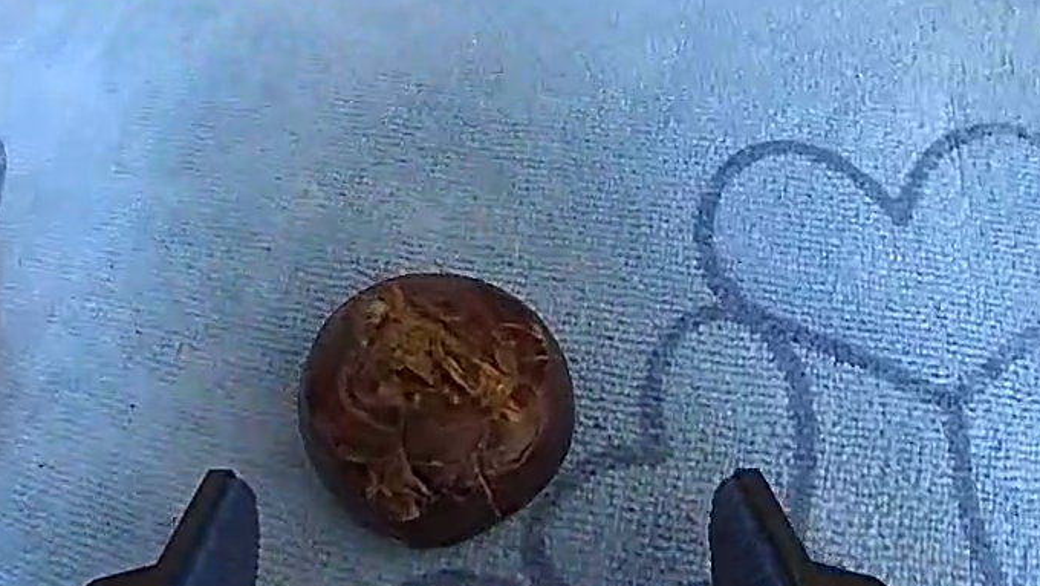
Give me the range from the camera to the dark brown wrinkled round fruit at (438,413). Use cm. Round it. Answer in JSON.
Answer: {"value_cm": 13}
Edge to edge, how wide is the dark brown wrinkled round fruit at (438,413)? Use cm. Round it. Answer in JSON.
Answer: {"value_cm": 4}
